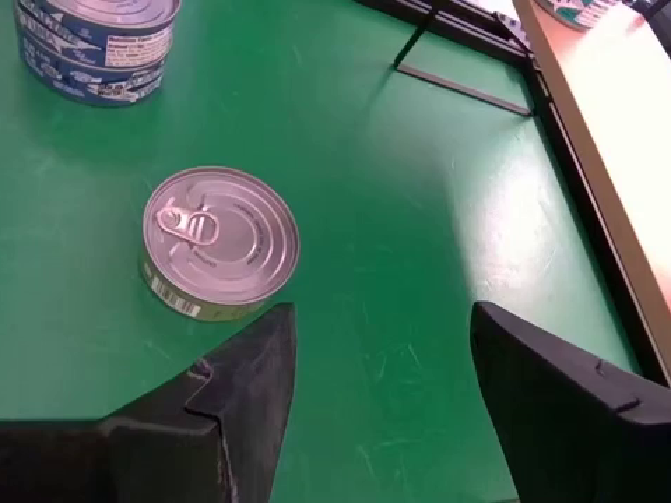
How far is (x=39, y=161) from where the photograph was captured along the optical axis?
0.258 meters

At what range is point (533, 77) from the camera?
57.3 centimetres

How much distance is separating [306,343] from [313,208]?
0.100 metres

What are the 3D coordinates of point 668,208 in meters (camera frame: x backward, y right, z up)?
(-0.253, 0.193, 0.025)

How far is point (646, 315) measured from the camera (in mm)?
213

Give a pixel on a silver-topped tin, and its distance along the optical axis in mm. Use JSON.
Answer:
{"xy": [217, 239], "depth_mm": 250}

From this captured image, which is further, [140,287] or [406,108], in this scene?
[406,108]

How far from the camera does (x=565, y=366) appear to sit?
0.236 ft

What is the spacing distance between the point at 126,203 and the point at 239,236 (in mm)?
73

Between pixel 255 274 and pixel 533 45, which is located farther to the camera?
pixel 533 45

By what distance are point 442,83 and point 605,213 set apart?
0.294 m

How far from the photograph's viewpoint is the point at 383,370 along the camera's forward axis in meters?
0.293

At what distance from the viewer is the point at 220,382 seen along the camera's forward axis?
0.223 feet

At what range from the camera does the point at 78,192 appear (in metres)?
0.260

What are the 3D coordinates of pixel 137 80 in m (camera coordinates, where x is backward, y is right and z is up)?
(-0.284, -0.123, 0.107)

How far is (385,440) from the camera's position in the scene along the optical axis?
271mm

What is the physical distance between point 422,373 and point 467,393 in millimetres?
38

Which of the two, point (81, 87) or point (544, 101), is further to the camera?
point (544, 101)
